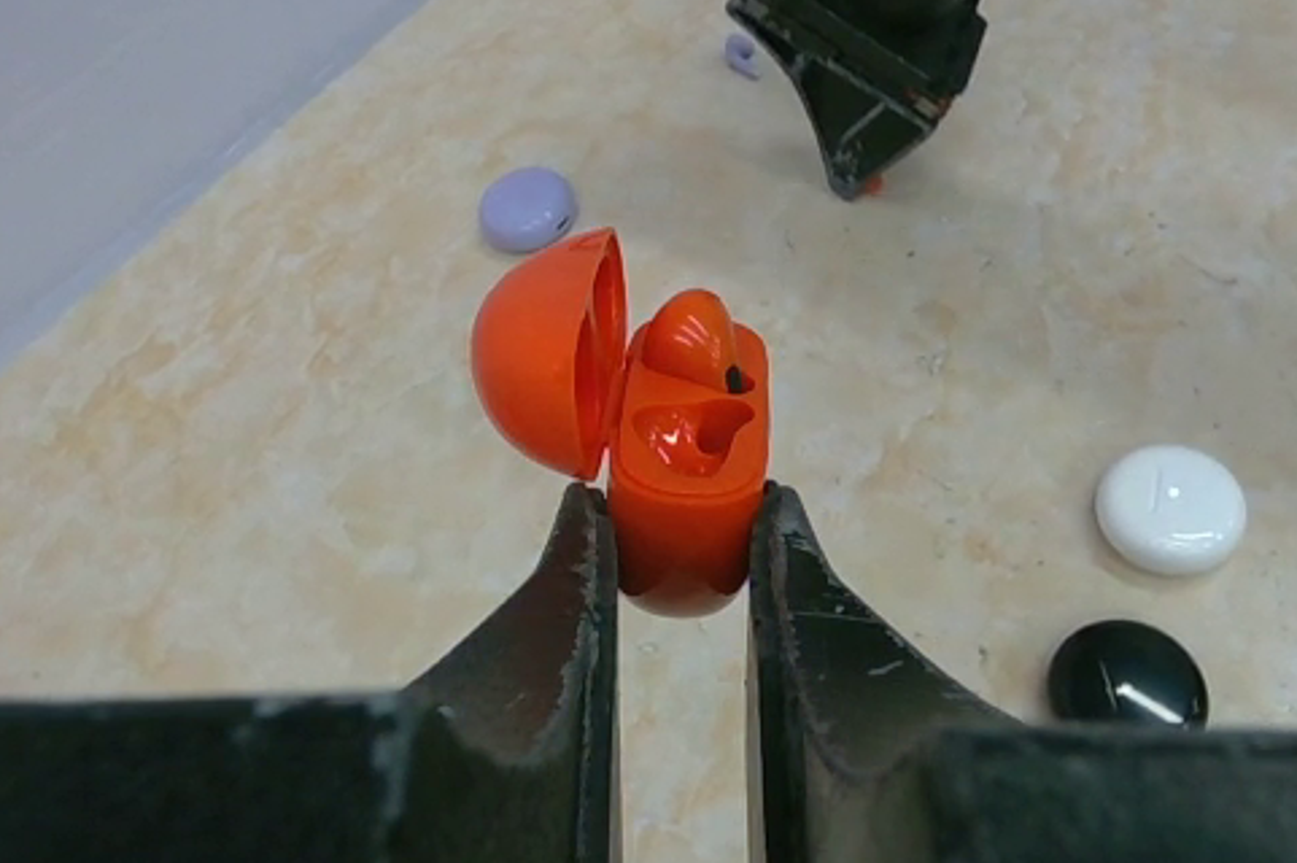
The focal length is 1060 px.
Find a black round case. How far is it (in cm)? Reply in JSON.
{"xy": [1125, 675], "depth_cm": 33.4}
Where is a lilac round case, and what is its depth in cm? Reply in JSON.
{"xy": [527, 209], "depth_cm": 52.8}
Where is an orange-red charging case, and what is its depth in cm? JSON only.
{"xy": [683, 465], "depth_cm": 13.1}
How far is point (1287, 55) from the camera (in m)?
0.506
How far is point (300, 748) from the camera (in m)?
0.033
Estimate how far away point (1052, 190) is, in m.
0.486
